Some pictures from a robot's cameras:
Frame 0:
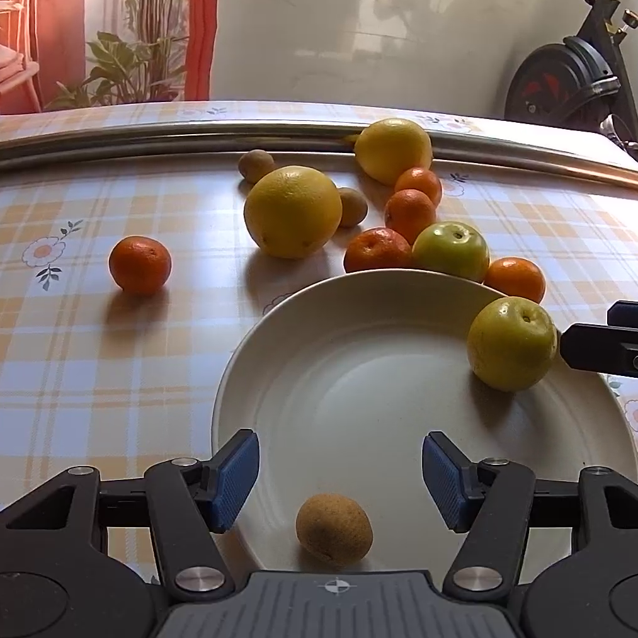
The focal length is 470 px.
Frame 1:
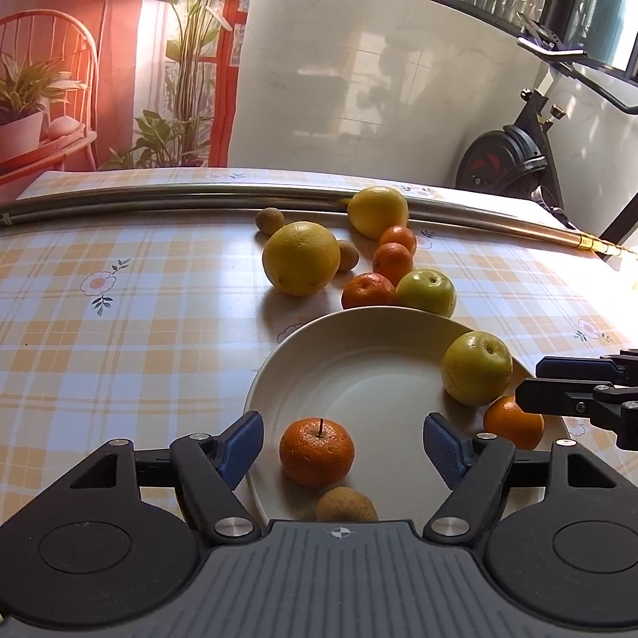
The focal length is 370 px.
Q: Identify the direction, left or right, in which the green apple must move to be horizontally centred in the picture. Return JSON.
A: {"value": "left"}
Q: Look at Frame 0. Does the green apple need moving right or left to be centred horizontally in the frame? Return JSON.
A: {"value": "left"}
